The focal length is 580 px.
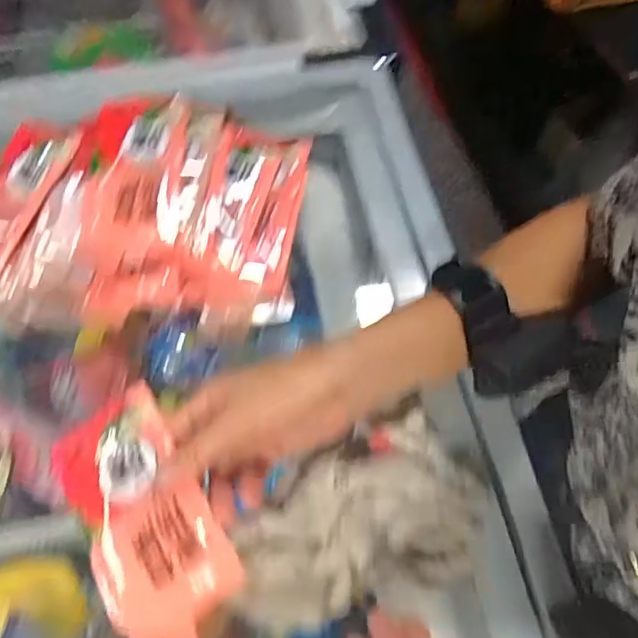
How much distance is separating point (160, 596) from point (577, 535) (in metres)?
0.242

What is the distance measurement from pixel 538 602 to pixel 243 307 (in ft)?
0.905

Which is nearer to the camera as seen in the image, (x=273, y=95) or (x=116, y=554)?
(x=116, y=554)

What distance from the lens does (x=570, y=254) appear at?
14.60 inches

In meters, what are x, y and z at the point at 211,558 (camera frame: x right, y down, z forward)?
(-0.058, 0.130, 0.314)

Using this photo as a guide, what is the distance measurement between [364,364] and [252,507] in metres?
0.114

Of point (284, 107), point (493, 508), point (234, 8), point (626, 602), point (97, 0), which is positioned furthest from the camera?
point (97, 0)

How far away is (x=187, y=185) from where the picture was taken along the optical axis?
0.456 meters

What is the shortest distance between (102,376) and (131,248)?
205 mm

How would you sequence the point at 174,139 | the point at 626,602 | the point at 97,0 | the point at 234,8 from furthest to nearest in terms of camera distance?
the point at 97,0 → the point at 234,8 → the point at 174,139 → the point at 626,602

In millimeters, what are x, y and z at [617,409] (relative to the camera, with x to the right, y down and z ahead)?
(147, 44, 285)

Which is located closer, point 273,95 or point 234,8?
point 273,95

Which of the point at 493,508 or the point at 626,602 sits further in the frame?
the point at 493,508

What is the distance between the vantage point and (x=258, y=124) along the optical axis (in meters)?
0.506

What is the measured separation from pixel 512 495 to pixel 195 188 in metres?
0.317

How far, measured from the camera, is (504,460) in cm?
38.0

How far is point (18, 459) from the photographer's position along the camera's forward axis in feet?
1.792

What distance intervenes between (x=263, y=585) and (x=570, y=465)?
19.7 centimetres

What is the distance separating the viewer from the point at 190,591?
30.8cm

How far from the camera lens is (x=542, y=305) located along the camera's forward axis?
0.373 meters

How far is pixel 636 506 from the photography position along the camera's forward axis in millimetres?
267

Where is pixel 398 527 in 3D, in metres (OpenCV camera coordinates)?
(0.046, 0.121, 0.337)

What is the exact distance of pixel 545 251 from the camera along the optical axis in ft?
1.237
